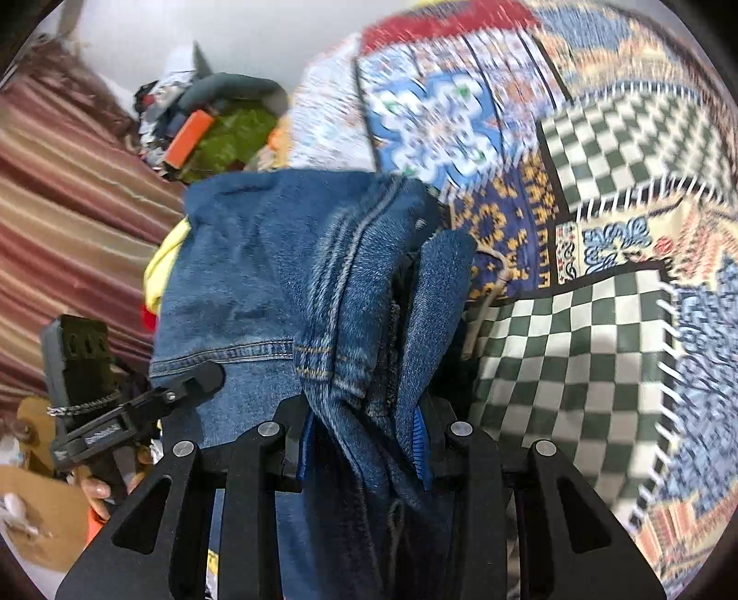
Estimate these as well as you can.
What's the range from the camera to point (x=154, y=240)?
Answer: Depth: 129.1 centimeters.
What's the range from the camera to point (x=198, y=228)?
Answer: Depth: 18.1 centimeters.
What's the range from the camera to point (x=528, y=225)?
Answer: Depth: 15.5 centimeters.
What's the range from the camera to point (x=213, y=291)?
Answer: Depth: 16.0 centimeters.
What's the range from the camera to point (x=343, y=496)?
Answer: Depth: 8.3 centimeters.
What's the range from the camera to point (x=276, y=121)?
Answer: Depth: 125.4 centimeters.
